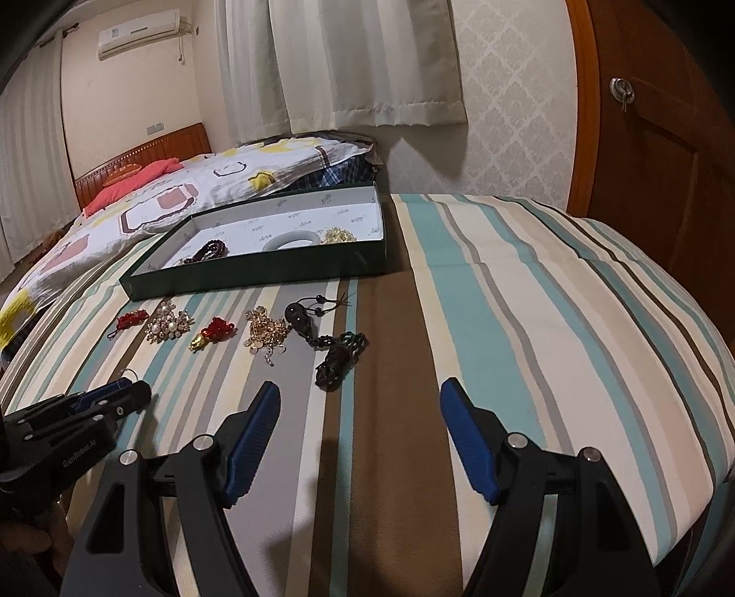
Can you tell me whether point (484, 135) or point (271, 546) is closer to the camera?
Point (271, 546).
What's the camera's distance to point (138, 188)?
Around 144.7 cm.
what depth is point (463, 418) at
Around 9.1 cm.
Between point (264, 318) and point (216, 158), how far is it?
Around 155.1 cm.
Point (237, 386) is how far from the camera?
Around 17.3 cm.
How much is the distance from point (237, 386) to point (484, 135)?
Around 88.0 cm.
Compare the depth of point (216, 158) and point (264, 318). Which is farther?
Point (216, 158).
